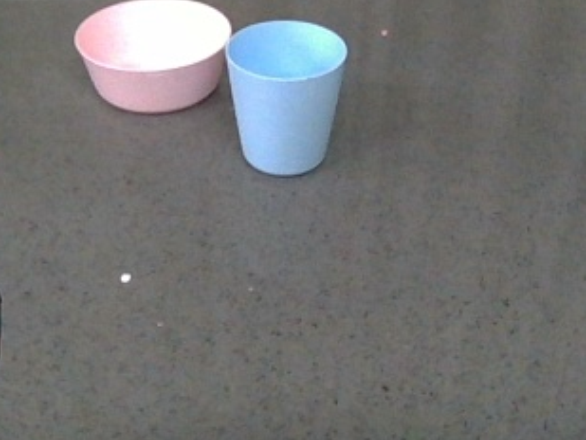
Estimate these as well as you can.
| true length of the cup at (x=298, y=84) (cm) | 10 |
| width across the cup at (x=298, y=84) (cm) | 6 |
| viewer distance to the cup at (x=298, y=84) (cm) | 45 |
